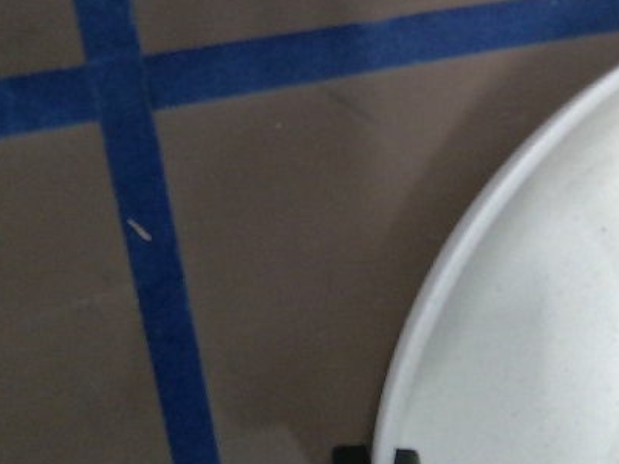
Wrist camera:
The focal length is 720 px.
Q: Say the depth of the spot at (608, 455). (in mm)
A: 197 mm.
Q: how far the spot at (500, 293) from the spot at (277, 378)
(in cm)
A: 6 cm.
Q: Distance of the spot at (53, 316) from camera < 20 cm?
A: Yes.
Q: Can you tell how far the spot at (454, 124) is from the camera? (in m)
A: 0.17 m.
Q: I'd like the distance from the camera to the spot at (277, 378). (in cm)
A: 17 cm.
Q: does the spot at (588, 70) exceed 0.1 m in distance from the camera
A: Yes.
